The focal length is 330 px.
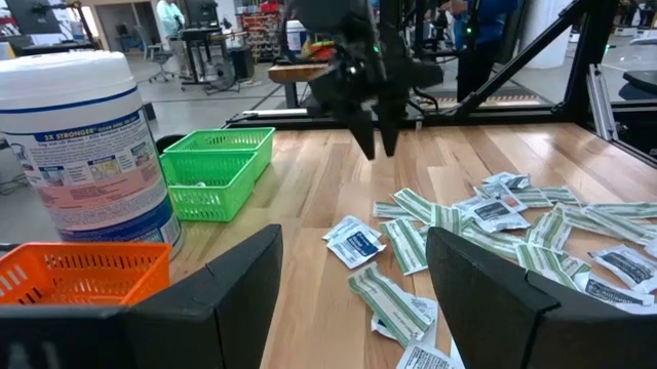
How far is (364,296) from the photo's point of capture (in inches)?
11.84

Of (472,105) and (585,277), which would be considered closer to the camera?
(585,277)

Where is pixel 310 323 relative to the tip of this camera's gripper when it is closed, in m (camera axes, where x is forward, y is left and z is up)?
(0.173, 0.027, -0.096)

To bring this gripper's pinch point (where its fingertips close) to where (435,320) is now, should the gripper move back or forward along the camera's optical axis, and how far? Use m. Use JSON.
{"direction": "forward", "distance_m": 0.166}

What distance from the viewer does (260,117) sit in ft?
2.81

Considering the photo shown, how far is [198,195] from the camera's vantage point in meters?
0.42

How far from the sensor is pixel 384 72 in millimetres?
377

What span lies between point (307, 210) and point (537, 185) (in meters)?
0.33

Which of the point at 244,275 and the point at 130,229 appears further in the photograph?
the point at 130,229

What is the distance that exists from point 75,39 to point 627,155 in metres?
4.61

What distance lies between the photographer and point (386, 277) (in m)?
0.33

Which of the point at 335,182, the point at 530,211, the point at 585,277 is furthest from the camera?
the point at 335,182

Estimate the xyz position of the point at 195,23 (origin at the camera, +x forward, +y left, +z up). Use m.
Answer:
(4.398, 1.801, 2.198)

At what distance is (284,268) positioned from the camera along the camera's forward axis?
347 millimetres

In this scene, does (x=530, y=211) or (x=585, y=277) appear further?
(x=530, y=211)

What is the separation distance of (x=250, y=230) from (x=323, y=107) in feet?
0.63

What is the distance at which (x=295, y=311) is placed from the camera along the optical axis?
295 millimetres

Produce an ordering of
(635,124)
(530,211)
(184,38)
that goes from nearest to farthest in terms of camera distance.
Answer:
1. (530,211)
2. (635,124)
3. (184,38)

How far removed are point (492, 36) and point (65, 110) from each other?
2.01 meters

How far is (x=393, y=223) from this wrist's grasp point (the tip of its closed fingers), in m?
0.30

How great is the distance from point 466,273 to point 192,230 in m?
0.40

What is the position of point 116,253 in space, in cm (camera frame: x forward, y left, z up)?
(30.8, 20.0, -6.1)

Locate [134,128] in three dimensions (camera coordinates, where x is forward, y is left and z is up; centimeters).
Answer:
(30.4, 18.0, 5.5)

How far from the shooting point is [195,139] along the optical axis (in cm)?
61.1

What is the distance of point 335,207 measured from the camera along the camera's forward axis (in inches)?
17.73

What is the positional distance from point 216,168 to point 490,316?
19.67 inches

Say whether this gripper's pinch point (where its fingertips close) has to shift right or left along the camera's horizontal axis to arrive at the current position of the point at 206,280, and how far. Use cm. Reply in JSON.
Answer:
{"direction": "left", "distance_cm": 3.5}
